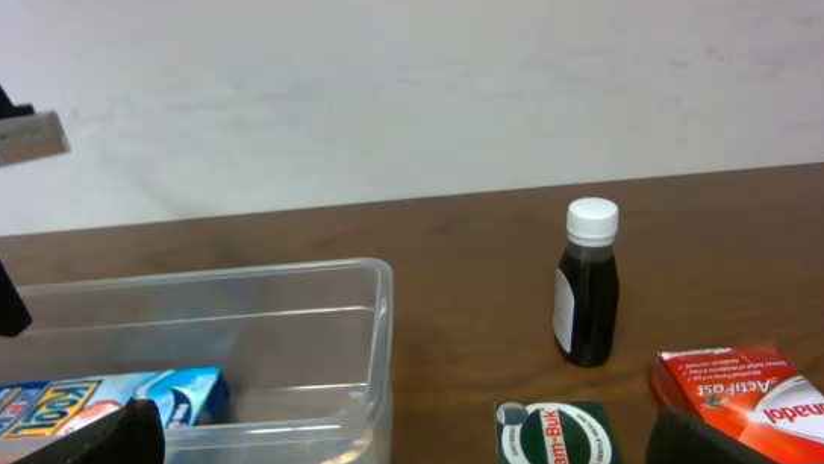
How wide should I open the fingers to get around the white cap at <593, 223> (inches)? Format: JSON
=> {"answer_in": 1.1}
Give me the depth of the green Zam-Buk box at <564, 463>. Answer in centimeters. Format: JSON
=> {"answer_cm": 24.8}
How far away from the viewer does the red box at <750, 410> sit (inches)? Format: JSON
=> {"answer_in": 10.0}
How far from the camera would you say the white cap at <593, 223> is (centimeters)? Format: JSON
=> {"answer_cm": 28.7}
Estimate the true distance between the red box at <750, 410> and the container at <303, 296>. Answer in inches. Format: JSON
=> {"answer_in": 10.0}
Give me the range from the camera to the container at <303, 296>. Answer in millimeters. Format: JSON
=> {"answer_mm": 308}
